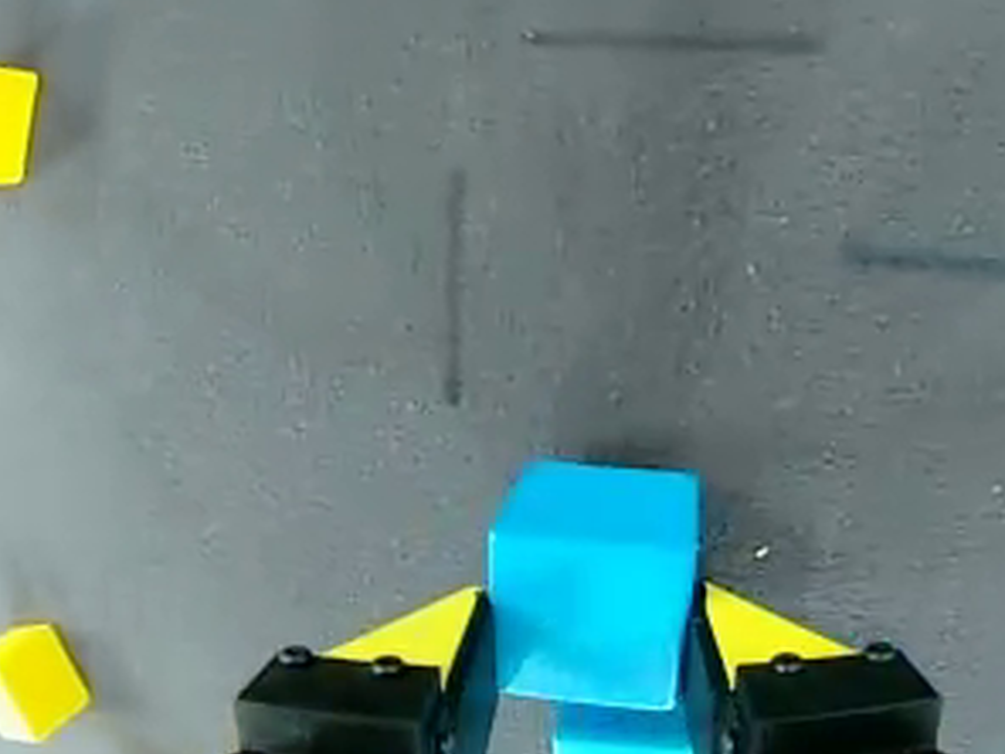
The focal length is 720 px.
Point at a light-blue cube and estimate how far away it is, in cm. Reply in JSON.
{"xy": [595, 545], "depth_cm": 9.3}
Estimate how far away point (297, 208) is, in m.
0.132
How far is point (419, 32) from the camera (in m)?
0.123
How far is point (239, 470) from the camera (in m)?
0.143
